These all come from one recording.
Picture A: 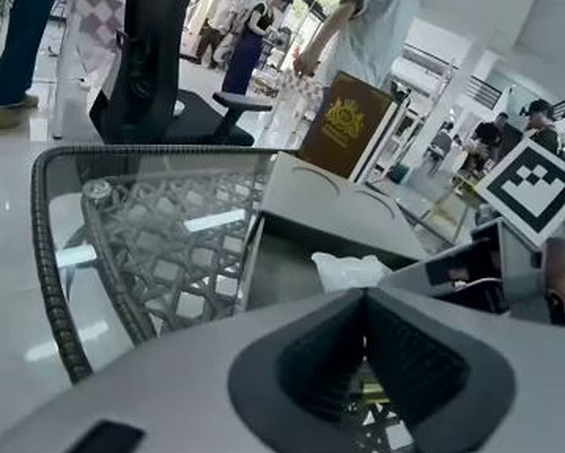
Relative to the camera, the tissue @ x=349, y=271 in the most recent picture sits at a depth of 22.6 cm.
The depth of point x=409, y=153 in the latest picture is 320.9 cm.
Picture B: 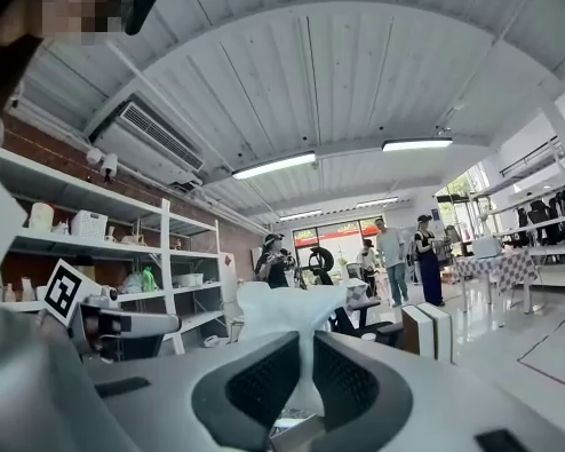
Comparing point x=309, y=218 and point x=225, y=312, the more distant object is point x=309, y=218.
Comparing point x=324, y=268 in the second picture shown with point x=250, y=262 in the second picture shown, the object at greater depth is point x=250, y=262 in the second picture shown.
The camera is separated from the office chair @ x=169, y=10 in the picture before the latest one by 44.9 cm.
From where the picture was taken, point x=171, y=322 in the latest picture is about 19.0 cm away.
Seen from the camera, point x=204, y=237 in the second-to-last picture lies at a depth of 28.1 cm.
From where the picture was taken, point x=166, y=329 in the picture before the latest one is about 19.1 cm away.
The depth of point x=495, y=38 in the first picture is 178.9 cm.
